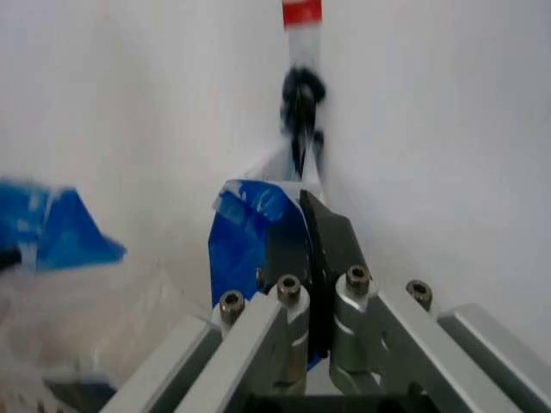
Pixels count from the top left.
- How far does the surface at (514, 205) lie from the point of view of this shot, in mm? Leave out the unit.
= 334
- How far does the surface at (178, 93) lie from the point of view of this shot, in mm? Leave out the unit.
= 460
- How far does the surface at (498, 211) lie from the point of view of this shot, in mm? Leave out the unit.
= 342
